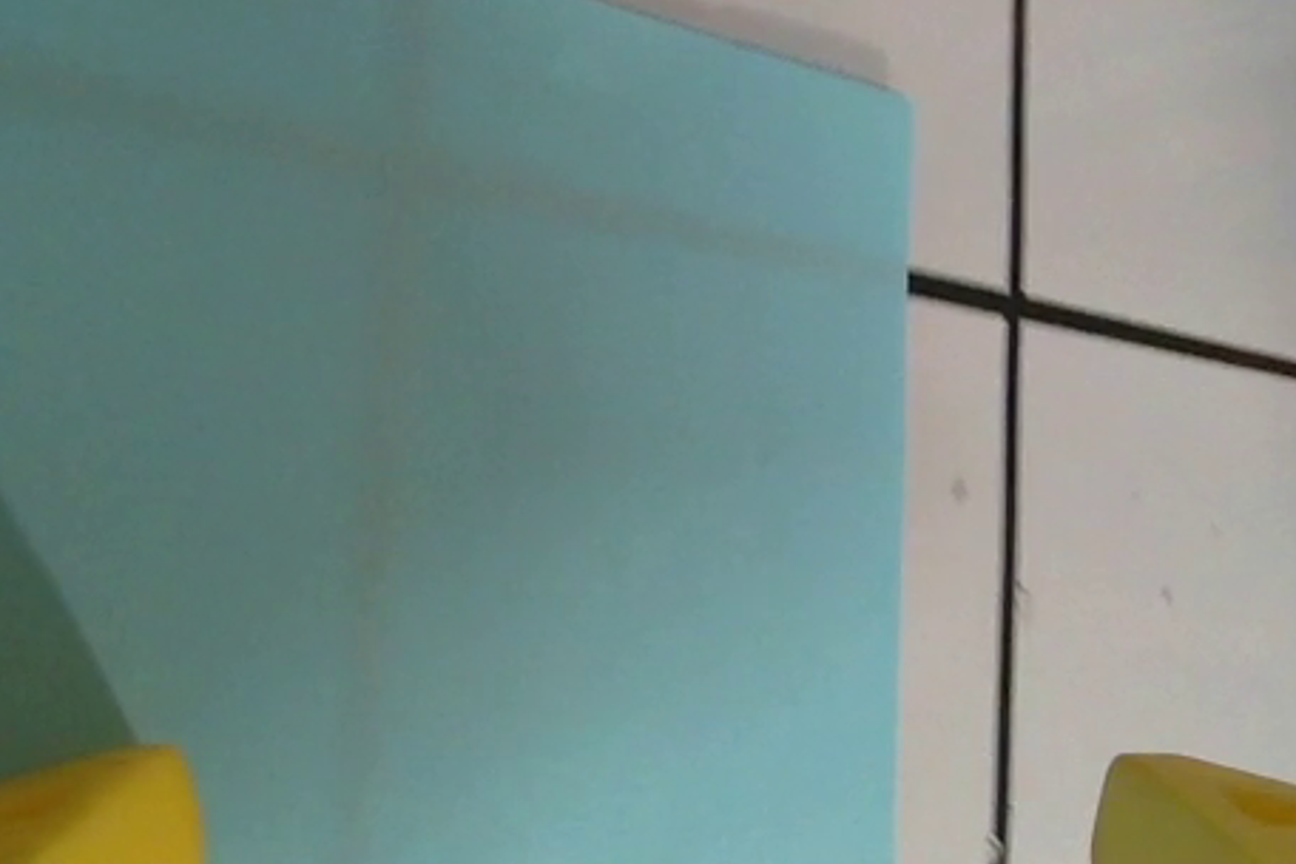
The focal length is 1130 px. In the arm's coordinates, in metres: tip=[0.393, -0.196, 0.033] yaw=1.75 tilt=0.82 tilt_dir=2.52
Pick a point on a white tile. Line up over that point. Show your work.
White tile: at (1172, 180)
Spot straight below the gripper: (488, 749)
Offset right in the image ≈ 0.133 m
Offset up in the image ≈ 0.080 m
Image right, in the arm's axes = (cos(yaw), sin(yaw)) = (cos(1.75), sin(1.75)) = (-0.178, 0.984)
Image up, in the arm's axes = (-sin(yaw), cos(yaw)) = (-0.984, -0.178)
Move = offset right · image right + offset up · image up = 0.133 · (-0.178, 0.984) + 0.080 · (-0.984, -0.178) = (-0.102, 0.117) m
New position = tip + move = (0.393, -0.196) + (-0.102, 0.117) = (0.291, -0.079) m
Length of the move = √((-0.102)² + 0.117²) = 0.155 m
Already lined up (within 0.02 m)? 0.155 ≥ 0.02, so no
